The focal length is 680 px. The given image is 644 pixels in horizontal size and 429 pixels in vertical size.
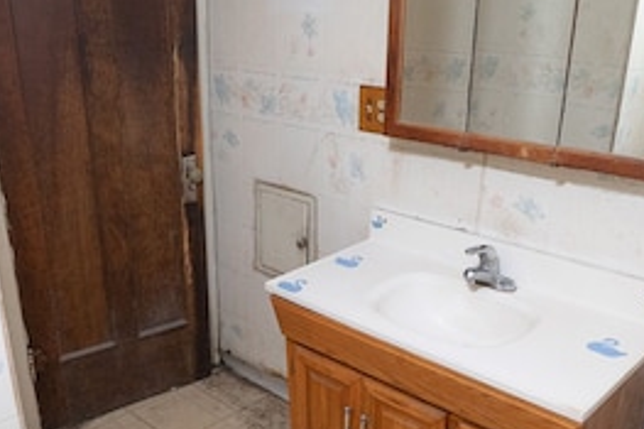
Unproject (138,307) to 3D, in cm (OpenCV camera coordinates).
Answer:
(-71, 37, 257)

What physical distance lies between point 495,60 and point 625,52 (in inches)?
12.6

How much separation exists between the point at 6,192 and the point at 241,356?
45.8 inches

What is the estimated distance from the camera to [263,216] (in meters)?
2.56

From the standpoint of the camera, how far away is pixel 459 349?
1579 millimetres

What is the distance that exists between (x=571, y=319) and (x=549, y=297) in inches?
4.7

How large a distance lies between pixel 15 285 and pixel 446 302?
1418 millimetres

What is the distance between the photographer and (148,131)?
8.06 ft

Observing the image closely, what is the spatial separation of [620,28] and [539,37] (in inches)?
7.6

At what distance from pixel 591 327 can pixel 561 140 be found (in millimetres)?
454

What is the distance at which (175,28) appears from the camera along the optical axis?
2.46 metres

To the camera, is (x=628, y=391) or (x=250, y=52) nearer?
(x=628, y=391)

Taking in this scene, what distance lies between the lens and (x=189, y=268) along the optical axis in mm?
2683

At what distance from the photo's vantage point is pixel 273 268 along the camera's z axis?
101 inches

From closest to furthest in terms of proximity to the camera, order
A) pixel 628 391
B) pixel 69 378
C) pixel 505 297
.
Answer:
1. pixel 628 391
2. pixel 505 297
3. pixel 69 378

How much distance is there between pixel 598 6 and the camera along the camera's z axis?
1.65 metres

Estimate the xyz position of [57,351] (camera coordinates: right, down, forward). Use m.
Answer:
(-0.97, 0.51, 2.38)

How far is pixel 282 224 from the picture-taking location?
2.49m

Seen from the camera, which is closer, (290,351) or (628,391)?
(628,391)

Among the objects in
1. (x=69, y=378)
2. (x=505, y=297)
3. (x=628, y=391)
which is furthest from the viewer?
(x=69, y=378)

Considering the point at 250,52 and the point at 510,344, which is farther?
the point at 250,52

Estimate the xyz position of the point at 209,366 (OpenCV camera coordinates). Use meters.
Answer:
(-0.49, 0.67, 2.86)

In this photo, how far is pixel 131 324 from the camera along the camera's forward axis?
2.56m
